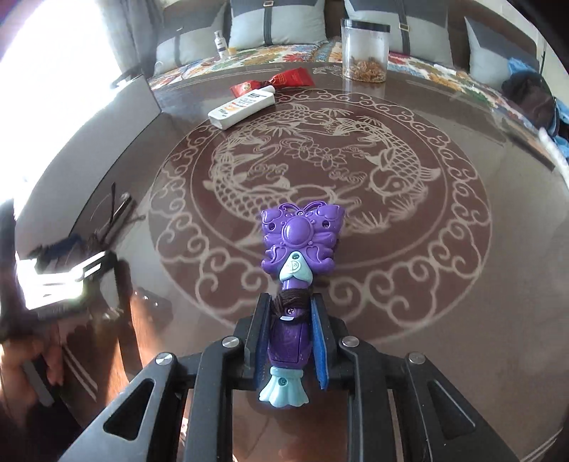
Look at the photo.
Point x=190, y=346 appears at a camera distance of 124 mm.
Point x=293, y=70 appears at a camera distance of 264 mm.
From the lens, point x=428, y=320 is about 113 mm away.
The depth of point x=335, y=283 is 134 mm.
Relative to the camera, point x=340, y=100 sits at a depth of 248 mm.
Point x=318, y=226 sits 121 mm from the camera.
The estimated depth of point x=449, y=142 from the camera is 191 mm.
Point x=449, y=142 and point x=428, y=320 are 217 mm apart.
